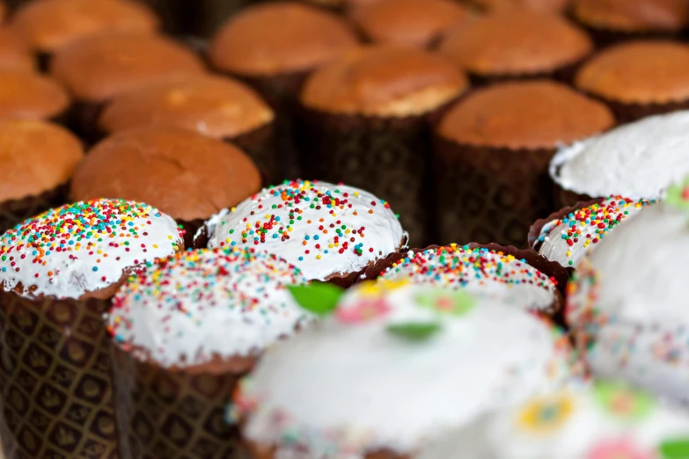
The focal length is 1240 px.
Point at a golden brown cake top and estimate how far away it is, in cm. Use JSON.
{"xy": [167, 172], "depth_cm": 54.1}
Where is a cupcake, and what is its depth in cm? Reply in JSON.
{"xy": [394, 372], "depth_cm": 35.5}
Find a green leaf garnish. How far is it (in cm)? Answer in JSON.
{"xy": [317, 297], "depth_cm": 38.4}
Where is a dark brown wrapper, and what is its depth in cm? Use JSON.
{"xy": [377, 160], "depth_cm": 65.7}
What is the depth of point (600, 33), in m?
0.786
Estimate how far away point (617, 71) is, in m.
0.662
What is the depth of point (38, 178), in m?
0.573
